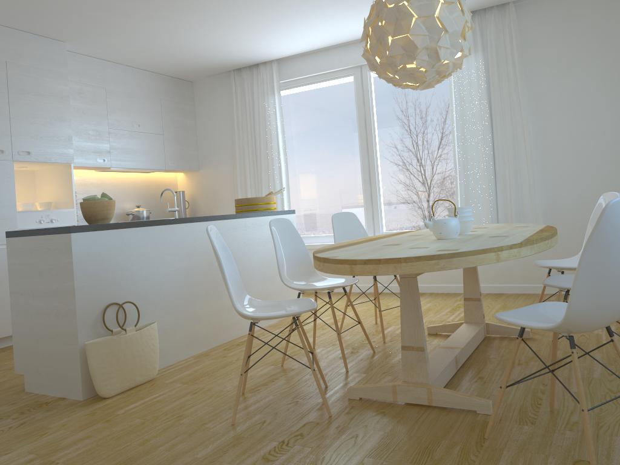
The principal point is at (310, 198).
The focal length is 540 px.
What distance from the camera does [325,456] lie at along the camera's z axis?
6.65 ft

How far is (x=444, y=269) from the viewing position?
2088 millimetres

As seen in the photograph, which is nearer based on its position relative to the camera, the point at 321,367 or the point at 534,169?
the point at 321,367

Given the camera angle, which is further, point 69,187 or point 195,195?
point 195,195

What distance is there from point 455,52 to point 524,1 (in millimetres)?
2572

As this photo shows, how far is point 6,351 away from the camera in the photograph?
4274mm

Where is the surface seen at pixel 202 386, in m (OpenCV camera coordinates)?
(-0.60, 1.05, 2.99)

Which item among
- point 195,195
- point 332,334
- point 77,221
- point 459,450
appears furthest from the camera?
point 195,195

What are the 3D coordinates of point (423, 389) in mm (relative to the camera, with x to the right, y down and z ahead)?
(515, 864, 2433)

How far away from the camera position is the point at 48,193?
5228 millimetres

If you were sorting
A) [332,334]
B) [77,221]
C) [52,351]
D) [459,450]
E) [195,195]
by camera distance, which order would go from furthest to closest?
[195,195], [77,221], [332,334], [52,351], [459,450]

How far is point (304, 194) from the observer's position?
627 cm

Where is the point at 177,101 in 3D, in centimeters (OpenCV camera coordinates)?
(-164, -121, 666)

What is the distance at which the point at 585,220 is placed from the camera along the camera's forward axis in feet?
15.6

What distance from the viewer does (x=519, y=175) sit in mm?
4954

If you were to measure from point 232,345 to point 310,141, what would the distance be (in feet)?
9.67

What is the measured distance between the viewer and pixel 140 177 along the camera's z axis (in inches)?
258

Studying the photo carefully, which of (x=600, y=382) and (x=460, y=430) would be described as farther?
(x=600, y=382)

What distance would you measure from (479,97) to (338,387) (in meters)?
3.34

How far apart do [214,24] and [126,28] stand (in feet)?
2.58

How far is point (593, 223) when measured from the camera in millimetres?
3522

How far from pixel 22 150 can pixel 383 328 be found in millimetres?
3395

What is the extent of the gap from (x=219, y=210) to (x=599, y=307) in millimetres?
5409
